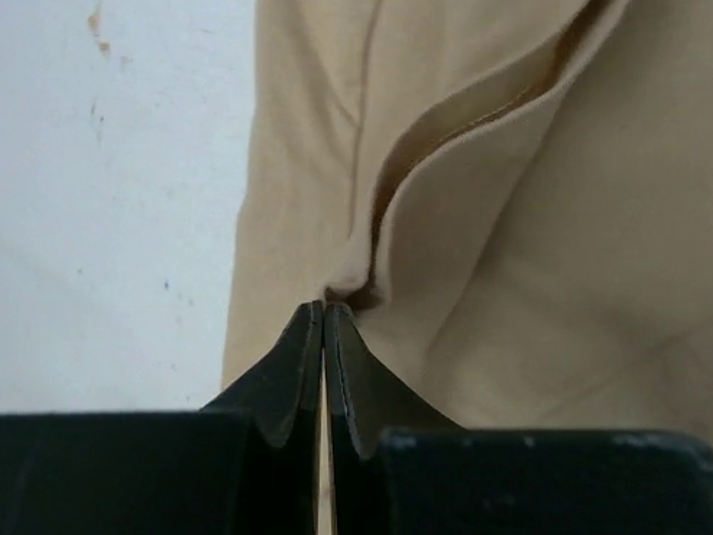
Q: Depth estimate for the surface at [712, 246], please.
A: 150 millimeters
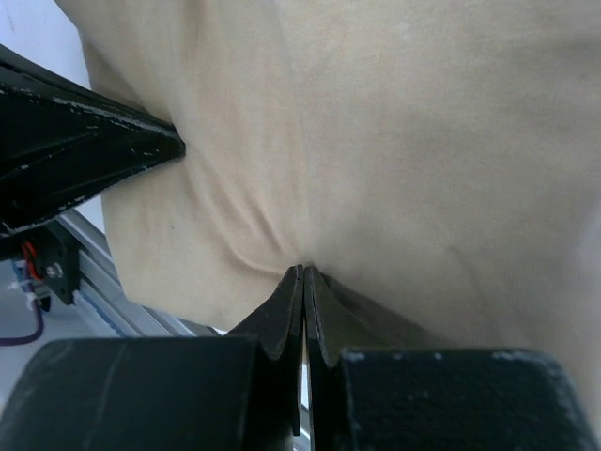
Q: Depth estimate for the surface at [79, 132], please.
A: 152 millimeters
